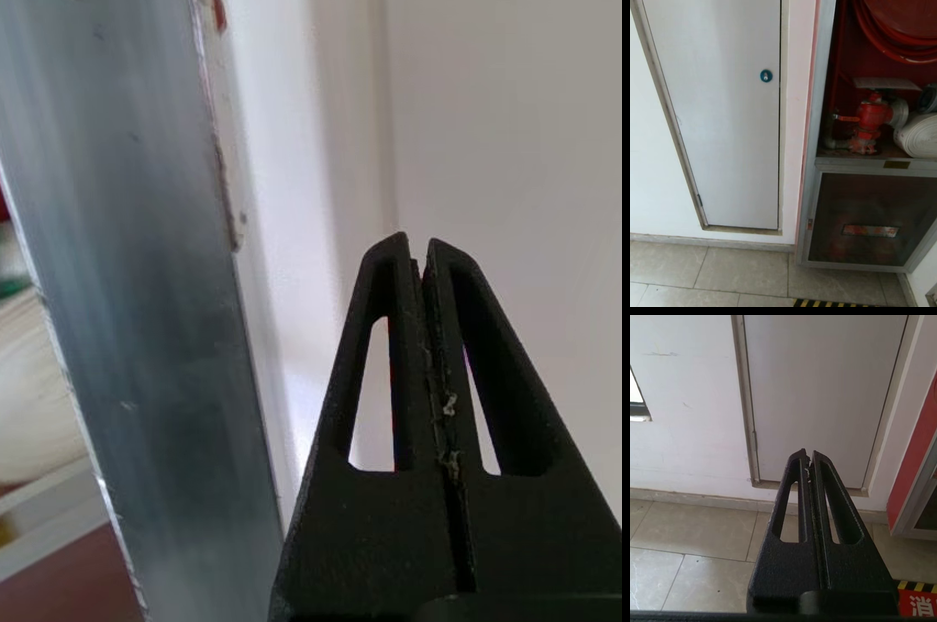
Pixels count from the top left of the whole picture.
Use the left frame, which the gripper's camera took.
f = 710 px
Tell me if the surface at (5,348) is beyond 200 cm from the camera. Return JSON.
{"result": false}
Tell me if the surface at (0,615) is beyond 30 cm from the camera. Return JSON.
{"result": true}
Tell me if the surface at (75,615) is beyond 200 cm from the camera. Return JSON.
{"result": false}
